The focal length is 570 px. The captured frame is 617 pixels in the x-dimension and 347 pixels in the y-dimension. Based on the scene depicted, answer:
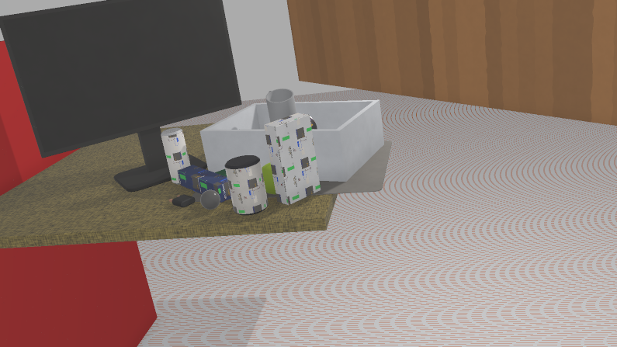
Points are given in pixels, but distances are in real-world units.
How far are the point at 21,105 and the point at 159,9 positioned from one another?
0.55m

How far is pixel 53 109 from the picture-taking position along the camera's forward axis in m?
1.38

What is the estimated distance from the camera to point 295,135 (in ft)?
3.91

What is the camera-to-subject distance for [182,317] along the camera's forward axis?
7.709 ft

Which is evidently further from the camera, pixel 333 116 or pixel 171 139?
pixel 333 116

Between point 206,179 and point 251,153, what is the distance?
0.432 ft

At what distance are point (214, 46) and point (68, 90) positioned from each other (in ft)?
1.27

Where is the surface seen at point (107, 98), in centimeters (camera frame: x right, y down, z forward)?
(-49.9, -18.5, 143.6)

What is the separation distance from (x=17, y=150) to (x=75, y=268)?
437mm

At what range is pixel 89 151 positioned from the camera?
1881 mm

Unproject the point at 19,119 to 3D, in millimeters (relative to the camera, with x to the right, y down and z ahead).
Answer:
(-829, -154, 1668)

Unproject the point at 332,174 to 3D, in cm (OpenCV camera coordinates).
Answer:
(5.5, 0.2, 130.2)

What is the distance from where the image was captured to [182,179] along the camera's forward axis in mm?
1411

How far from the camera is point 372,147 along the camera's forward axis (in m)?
1.43

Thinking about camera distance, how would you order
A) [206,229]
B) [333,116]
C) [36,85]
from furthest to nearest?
[333,116] > [36,85] > [206,229]

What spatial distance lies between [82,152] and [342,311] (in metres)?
1.10

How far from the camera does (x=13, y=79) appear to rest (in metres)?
1.66

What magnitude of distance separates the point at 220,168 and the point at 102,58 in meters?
0.39

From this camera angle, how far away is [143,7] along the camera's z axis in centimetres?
143.2

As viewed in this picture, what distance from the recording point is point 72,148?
1419mm

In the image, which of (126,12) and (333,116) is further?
(333,116)

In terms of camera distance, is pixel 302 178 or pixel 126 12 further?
pixel 126 12

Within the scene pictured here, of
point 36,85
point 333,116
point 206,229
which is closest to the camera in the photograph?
point 206,229
